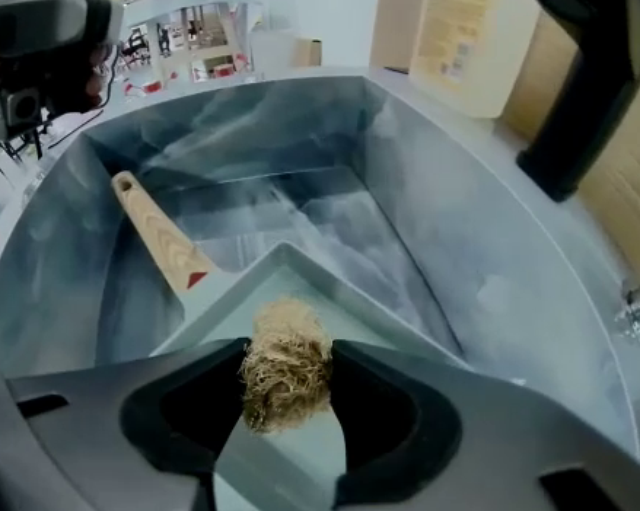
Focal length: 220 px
The image puts the wooden handle at (159, 235) at a depth of 6.1 inches.
Between the spot at (392, 77) and the pan at (378, 325), the one that comes first in depth is the pan at (378, 325).
Of the spot at (352, 156) and the spot at (436, 219), the one sitting further away is the spot at (352, 156).
Judging by eye, the spot at (309, 252) is 9.1 inches from the camera.
The depth of the spot at (419, 287) is 8.7 inches.
The pan at (378, 325) and the spot at (392, 77) are 10.9 inches apart.
